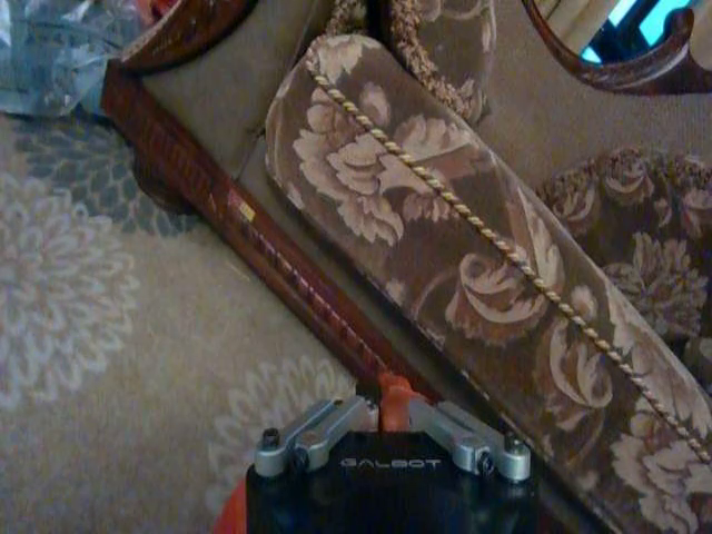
The surface at 451,448 is how far from the camera, in cm? No need to be exact.

14 centimeters.

Estimate the distance from the camera to the surface at 225,138. (Unit: cm) No need to be exact.

64 centimeters.

Depth comparison between the surface at 116,450 and the surface at 565,458: which is farther?

The surface at 565,458.

Can you tell how far the surface at 327,297 is from the camera, in cm? No need to be exact.

71 centimeters.

